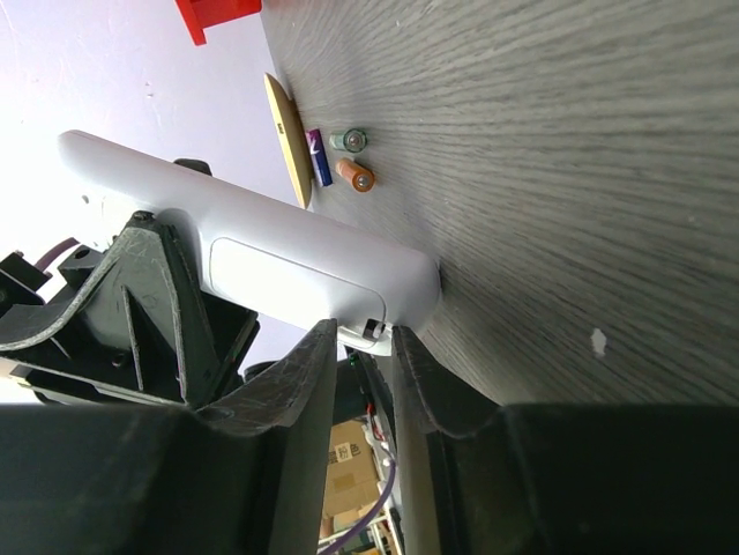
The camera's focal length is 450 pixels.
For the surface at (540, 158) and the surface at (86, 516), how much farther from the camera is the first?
approximately 1.8 in
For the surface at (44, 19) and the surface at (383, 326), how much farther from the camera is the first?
approximately 15.3 in
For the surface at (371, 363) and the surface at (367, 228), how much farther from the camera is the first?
approximately 7.6 in
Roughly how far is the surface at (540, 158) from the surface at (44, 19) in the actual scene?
approximately 26.9 in
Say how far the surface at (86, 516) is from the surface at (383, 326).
approximately 4.6 in
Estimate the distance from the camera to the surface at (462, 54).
approximately 3.6 in
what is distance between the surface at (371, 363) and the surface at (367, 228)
approximately 8.8 in
